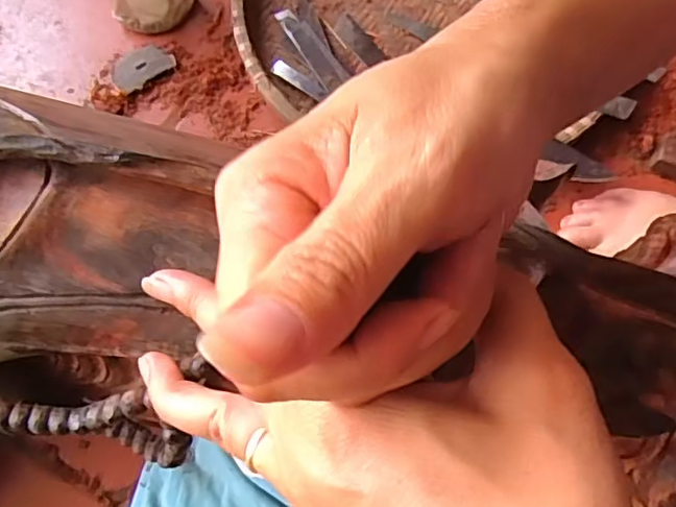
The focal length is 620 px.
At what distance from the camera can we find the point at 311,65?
0.521 metres

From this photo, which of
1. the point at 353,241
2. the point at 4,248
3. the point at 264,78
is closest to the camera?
the point at 353,241

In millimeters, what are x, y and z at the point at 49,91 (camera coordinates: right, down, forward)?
(-250, -140, 534)

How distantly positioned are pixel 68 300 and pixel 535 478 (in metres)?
0.169

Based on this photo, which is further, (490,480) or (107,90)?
(107,90)

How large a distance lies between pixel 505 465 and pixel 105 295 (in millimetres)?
152

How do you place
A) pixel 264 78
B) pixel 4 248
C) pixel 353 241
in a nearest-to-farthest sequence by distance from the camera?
1. pixel 353 241
2. pixel 4 248
3. pixel 264 78

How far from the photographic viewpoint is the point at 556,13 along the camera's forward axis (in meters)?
0.158

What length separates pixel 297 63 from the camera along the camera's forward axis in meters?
0.527

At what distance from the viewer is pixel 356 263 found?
0.112 metres

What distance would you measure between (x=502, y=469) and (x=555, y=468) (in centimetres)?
1.1

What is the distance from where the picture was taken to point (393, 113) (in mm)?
125

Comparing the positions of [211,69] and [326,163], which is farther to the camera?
[211,69]

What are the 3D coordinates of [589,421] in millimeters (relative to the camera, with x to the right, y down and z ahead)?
(57, 38, 139)

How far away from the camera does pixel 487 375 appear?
0.154 m

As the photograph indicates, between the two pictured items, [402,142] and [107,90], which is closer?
[402,142]

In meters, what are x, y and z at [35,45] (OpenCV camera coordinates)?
(-0.271, -0.187, 0.554)

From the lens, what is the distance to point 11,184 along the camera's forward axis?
0.226 metres

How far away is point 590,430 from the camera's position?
0.138m

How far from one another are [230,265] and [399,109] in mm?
47

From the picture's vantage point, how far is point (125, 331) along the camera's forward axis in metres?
0.226

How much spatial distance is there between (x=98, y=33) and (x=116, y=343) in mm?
418

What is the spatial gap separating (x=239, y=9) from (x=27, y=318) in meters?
0.378
